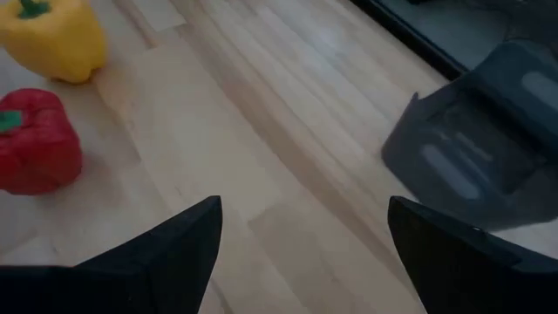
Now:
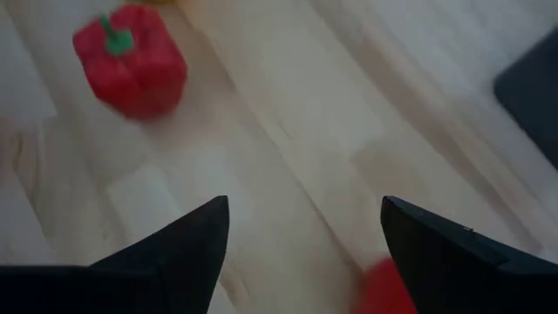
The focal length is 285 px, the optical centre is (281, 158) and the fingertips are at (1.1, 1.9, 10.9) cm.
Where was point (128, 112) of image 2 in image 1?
[13, 189]
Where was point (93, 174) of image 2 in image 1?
out of view
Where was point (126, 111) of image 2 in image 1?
[11, 187]
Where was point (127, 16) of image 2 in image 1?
[19, 99]
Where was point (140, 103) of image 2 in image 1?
[26, 178]
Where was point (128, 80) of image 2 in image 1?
[8, 156]
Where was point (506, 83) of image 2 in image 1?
[390, 149]
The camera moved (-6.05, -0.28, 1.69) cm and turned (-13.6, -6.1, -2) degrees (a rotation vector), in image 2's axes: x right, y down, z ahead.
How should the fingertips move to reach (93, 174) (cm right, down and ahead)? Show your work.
Same point in image 1: out of view, so can't triangulate
Depth by eye ≈ 22.5 cm
Right of the camera ≈ -15.0 cm
Down from the camera ≈ 1.3 cm
Offset = (right, down, depth) − fingertips = (-15.0, 1.3, 22.5) − (1.1, 1.9, 10.9) = (-16.1, -0.6, 11.6) cm
Is that point where the fingertips would close? no
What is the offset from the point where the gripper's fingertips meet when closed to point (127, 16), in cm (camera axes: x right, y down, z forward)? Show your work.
Same point in image 1: (19, 99)
Lens distortion: small
With the camera's turn undone = (19, 99) rotated by (13.6, 6.1, 2) degrees = (55, 23)
Parallax in x = 55 − 127 = -72 px
Pixels from centre = 55 − 281 = -226 px
Depth = (focal length × move right − pixels from centre × move ahead) ÷ parallax = (285 × (-6.05) − (-226) × 1.69) ÷ (-72) = (-1724.25 − (-381.94)) ÷ (-72) = -1342.31 ÷ (-72) = 18.6 cm
Right of the camera ≈ -10.2 cm
Down from the camera ≈ -9.4 cm
Offset = (right, down, depth) − fingertips = (-10.2, -9.4, 18.6) − (1.1, 1.9, 10.9) = (-11.3, -11.3, 7.7) cm
Is that point where the fingertips would close? no
